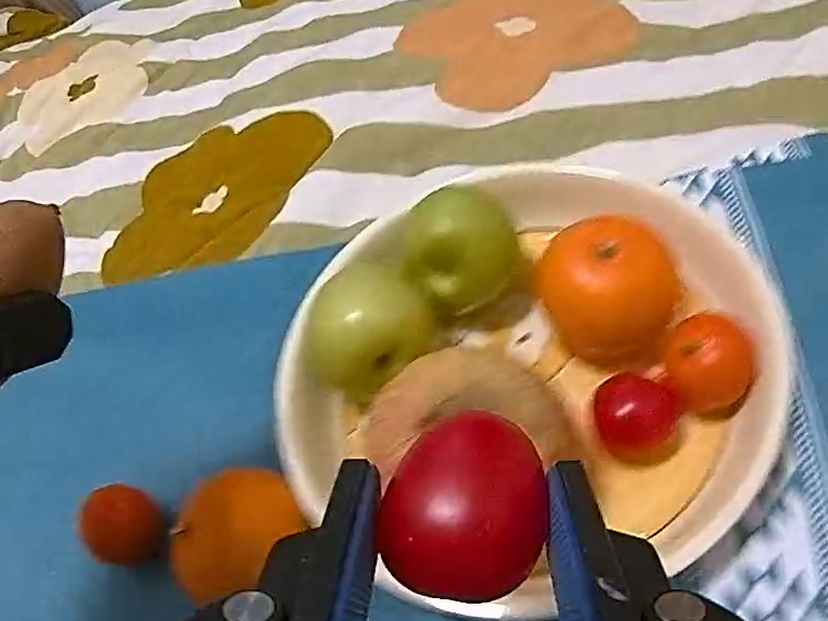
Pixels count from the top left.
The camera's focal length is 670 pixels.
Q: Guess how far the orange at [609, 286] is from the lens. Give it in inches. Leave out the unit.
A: 9.6
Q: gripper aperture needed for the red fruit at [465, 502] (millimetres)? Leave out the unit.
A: 29
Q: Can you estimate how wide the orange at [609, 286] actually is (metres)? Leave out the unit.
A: 0.052
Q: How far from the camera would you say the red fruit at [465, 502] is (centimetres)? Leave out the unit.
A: 10.7
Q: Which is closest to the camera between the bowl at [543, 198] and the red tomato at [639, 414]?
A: red tomato
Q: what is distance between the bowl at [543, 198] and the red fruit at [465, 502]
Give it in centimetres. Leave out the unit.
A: 22.1
